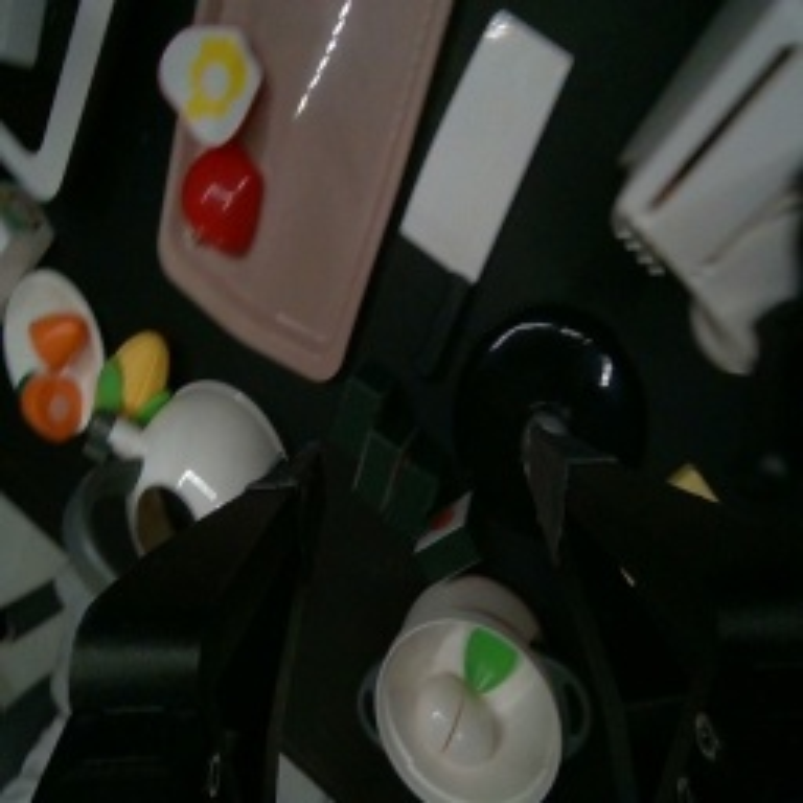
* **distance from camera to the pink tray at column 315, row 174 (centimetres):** 32.1
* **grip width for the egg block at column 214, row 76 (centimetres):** 5.5
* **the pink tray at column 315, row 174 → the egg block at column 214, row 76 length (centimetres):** 7.2
